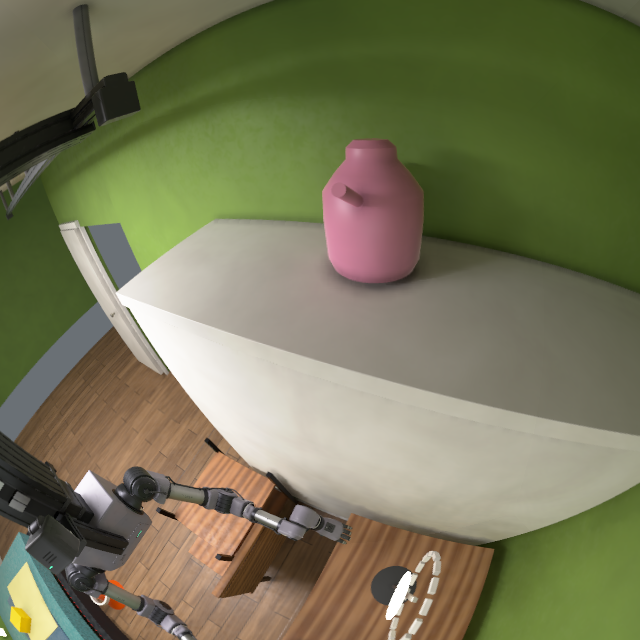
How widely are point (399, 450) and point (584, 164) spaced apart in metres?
0.820

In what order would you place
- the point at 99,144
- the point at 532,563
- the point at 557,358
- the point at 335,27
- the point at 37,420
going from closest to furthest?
1. the point at 557,358
2. the point at 335,27
3. the point at 532,563
4. the point at 99,144
5. the point at 37,420

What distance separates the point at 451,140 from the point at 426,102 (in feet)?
0.359

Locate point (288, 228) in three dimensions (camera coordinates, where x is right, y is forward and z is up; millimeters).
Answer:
(-99, 860, 287)

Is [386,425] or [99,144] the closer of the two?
[386,425]

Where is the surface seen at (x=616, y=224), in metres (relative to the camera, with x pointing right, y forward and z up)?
(0.762, 0.417, 0.245)

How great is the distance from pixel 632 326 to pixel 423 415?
595 mm

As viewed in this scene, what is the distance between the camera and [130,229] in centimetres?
137.8

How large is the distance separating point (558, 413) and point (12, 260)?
6.154m

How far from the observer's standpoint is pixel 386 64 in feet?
1.528

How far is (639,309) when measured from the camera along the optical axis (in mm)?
419

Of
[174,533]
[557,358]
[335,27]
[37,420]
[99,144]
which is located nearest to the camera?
[557,358]

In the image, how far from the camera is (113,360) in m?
3.291

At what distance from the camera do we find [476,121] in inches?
18.66

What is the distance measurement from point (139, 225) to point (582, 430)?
6.164 feet

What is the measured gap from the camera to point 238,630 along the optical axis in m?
1.098

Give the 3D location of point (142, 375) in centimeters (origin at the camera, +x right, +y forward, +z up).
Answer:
(-221.5, 304.4, -69.2)

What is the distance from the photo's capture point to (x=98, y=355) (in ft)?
11.156

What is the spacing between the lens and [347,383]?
462mm

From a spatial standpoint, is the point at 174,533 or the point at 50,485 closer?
the point at 50,485

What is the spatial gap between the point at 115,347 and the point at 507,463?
459.2 centimetres

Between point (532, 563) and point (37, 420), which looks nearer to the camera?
point (532, 563)

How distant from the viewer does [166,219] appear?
1175 mm
